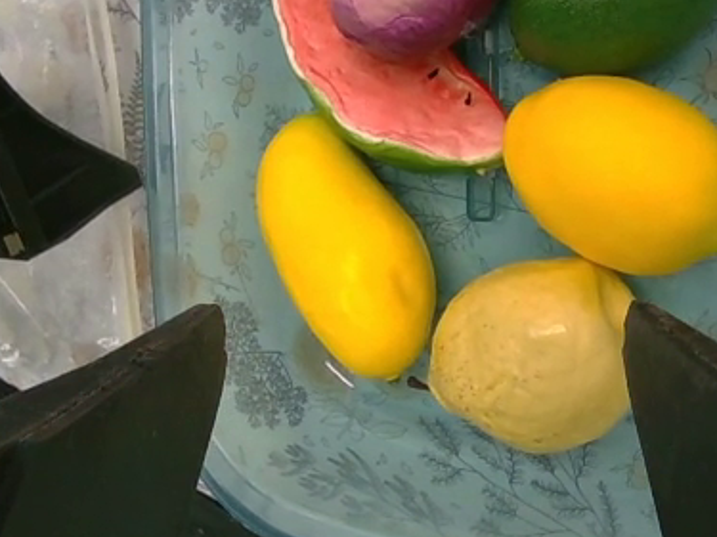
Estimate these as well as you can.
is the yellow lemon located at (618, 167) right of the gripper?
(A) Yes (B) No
A
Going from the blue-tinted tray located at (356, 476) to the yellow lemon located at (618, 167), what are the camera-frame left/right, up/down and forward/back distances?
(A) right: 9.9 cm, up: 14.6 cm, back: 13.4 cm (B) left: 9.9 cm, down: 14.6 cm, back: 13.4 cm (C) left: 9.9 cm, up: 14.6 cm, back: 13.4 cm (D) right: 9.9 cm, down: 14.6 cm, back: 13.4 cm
A
